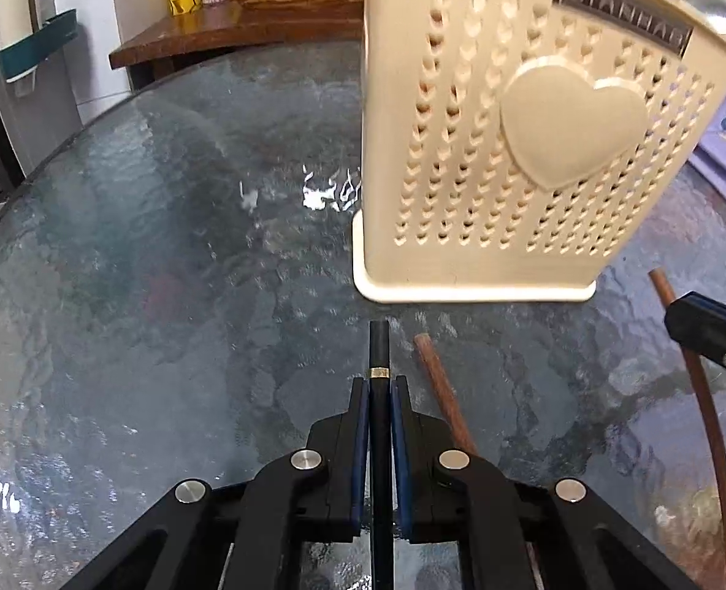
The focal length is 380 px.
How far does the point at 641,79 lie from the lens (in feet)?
0.26

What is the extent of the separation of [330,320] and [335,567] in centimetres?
10.6

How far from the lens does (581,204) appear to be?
12.8cm

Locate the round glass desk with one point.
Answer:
(136,307)

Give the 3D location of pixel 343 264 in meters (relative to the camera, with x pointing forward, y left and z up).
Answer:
(0.191, 0.010, 0.016)

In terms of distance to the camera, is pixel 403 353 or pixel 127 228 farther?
pixel 127 228

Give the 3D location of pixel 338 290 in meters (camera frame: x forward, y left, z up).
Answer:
(0.181, 0.012, 0.002)

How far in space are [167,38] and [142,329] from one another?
64.2 centimetres

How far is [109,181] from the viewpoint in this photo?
23.2cm

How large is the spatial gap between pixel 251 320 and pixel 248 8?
0.74 metres

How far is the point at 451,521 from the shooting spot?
65mm

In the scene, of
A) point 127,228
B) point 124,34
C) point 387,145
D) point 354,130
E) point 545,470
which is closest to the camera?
point 387,145

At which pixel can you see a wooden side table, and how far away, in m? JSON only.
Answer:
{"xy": [211, 31], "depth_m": 0.505}

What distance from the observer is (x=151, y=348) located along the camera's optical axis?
156 millimetres

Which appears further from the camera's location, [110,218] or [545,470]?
[110,218]

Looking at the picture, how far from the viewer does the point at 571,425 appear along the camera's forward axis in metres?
0.14

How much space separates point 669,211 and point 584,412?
0.790 ft

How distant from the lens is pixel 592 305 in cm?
18.2

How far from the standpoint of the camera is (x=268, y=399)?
147 mm
